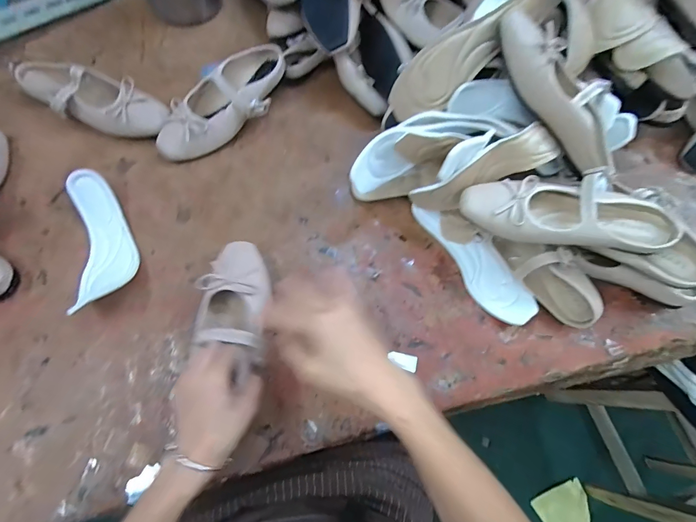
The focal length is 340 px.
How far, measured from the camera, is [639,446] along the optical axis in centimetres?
105.9

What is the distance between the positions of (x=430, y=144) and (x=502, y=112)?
0.118m

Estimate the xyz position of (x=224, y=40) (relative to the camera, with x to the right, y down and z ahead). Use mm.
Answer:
(-230, -412, 643)

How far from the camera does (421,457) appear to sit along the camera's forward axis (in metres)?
0.296

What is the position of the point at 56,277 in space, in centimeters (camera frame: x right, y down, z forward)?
(-41.0, 2.3, 48.4)

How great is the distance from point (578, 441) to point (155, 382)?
1.203 m

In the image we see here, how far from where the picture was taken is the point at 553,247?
444mm

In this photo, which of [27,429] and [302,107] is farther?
[302,107]

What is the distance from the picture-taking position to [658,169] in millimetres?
587

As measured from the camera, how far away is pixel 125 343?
46.4 centimetres

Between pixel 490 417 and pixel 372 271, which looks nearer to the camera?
pixel 372 271

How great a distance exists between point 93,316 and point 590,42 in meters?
0.754

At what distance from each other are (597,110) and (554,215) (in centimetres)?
16.0

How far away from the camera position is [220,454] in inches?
13.60

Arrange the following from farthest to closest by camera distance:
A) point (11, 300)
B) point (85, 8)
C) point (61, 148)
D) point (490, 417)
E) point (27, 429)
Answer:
point (490, 417), point (85, 8), point (61, 148), point (11, 300), point (27, 429)

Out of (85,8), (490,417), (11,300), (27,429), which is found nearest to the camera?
(27,429)

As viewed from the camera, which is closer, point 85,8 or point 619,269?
point 619,269

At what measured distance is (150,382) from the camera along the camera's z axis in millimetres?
442

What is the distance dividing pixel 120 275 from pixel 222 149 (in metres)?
0.243

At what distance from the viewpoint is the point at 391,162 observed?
47.5 cm

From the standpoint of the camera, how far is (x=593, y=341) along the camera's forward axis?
48.2 cm

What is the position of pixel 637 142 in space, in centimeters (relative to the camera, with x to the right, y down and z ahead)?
(51.6, -21.1, 61.4)

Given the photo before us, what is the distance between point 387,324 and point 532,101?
1.106ft
